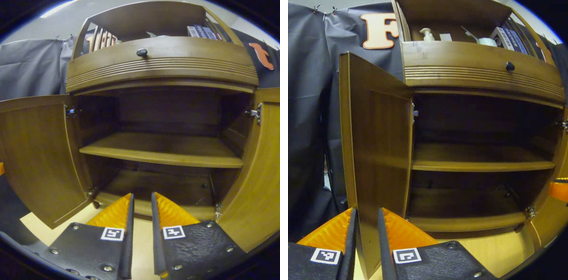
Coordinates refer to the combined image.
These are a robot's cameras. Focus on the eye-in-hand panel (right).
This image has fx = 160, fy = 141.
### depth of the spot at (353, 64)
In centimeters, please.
10.6 cm.

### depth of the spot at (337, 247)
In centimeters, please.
5.9 cm.

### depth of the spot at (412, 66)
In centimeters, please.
32.8 cm.

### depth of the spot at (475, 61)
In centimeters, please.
32.2 cm.

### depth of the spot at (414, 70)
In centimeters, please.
32.9 cm.

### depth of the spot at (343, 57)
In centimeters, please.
9.9 cm.

